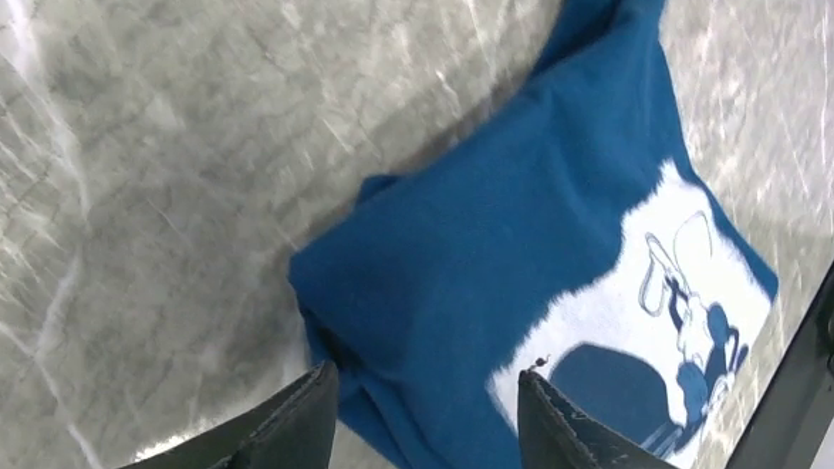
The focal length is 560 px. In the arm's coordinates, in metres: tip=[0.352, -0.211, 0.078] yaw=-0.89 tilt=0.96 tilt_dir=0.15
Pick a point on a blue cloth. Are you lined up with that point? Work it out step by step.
Blue cloth: at (566, 248)
Where the gripper would land if lowered vertically: (361, 359)
Gap right in the picture ~ 0.085 m
Gap up in the picture ~ 0.038 m
Picture right, in the arm's axes = (cos(yaw), sin(yaw)) = (cos(-0.89), sin(-0.89)) = (0.629, -0.777)
Picture up, in the arm's axes = (-sin(yaw), cos(yaw)) = (0.777, 0.629)
Move = gap right * picture right + gap up * picture up = 0.085 * (0.629, -0.777) + 0.038 * (0.777, 0.629) = (0.083, -0.042) m
Target = tip + move = (0.352, -0.211) + (0.083, -0.042) = (0.435, -0.253) m
Length of the move = sqrt(0.083**2 + (-0.042)**2) = 0.093 m
Lined up (within 0.02 m)? 0.093 >= 0.02, so no
